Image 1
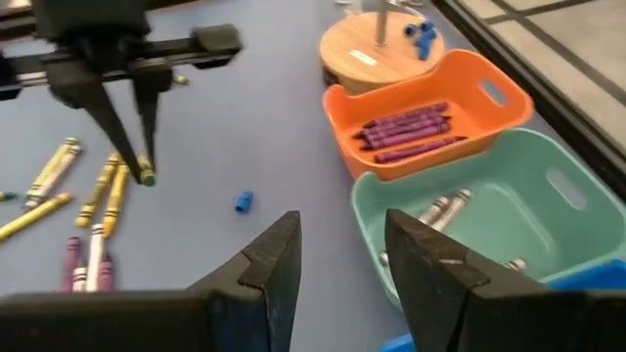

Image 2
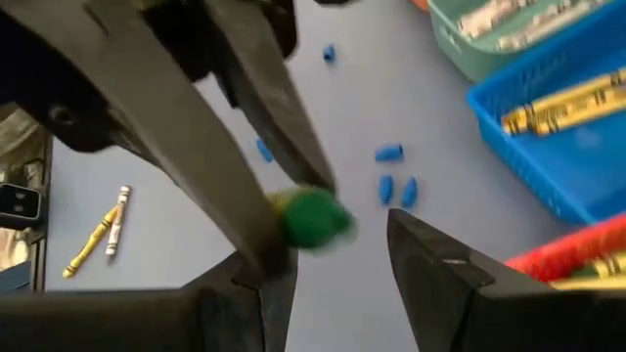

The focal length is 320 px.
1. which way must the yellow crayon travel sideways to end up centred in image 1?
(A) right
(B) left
(A)
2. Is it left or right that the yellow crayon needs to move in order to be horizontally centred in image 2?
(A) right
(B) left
(A)
